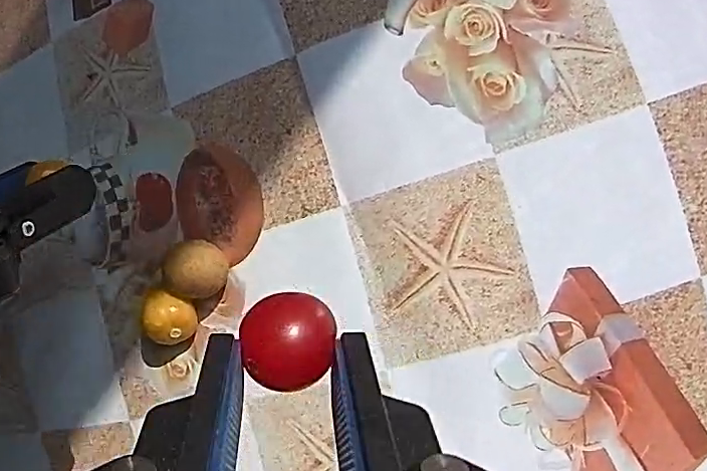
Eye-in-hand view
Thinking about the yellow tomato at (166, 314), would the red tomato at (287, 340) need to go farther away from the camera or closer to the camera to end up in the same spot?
farther
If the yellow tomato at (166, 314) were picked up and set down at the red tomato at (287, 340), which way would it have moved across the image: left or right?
right
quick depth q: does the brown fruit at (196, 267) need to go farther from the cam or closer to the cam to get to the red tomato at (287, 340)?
closer
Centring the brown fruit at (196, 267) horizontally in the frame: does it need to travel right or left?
right
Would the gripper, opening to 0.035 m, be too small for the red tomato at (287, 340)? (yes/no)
no
